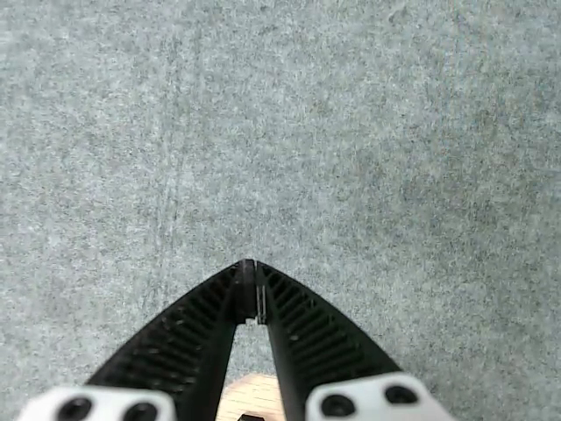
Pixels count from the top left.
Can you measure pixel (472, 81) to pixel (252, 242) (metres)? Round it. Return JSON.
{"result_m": 0.17}

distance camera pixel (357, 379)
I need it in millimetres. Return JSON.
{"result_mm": 81}

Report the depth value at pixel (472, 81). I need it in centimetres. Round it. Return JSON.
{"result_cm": 25}

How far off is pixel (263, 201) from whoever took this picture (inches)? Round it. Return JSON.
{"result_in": 10}

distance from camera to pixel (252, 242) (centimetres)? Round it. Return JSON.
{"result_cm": 25}

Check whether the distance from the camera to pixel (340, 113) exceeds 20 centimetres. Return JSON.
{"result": true}

